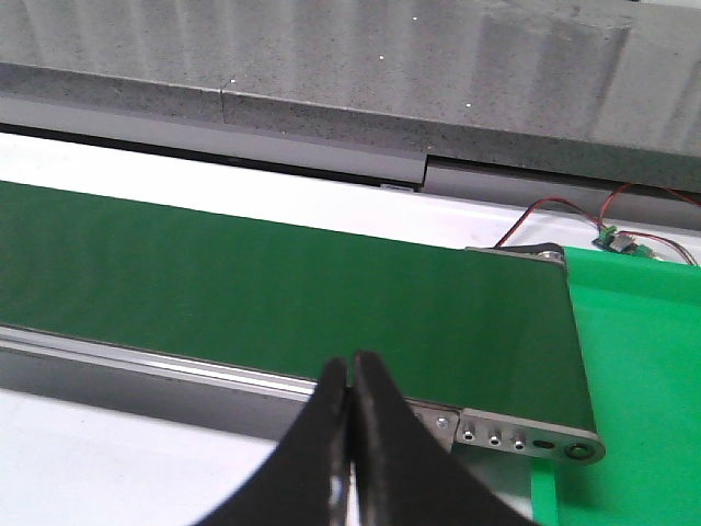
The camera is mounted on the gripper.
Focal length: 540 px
Prompt: Tell me the distance from the viewpoint to pixel (x=80, y=124). Report lengths in cm. Roughly is fine. Leave out the unit.
Response: 64

Prompt: I need to know if pixel (x=325, y=501) is closer than 4 cm to the camera. Write 1 for yes and 0 for no.
Response: 0

Prompt: How far is pixel (x=612, y=358) from me, looking through this camera (cm)? Roughly is fine. Leave out the unit.
Response: 43

Prompt: From where the camera sits, does pixel (x=648, y=418) lie nearer than pixel (x=548, y=44)? Write 1 for yes and 0 for no.
Response: 1

Prompt: Estimate how far from the lens pixel (x=313, y=326) is. Report lengths in cm. Roughly is fine. Leave out the unit.
Response: 36

